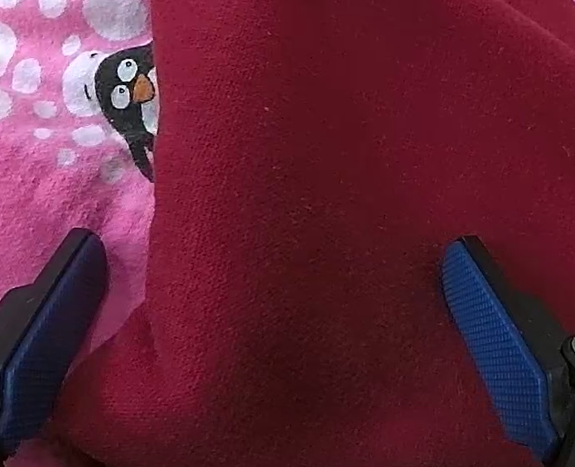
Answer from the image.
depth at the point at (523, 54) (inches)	4.9
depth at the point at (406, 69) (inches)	4.8
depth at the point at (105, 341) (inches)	4.1
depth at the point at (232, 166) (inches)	3.8
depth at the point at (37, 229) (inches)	4.3
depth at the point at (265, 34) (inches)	4.0
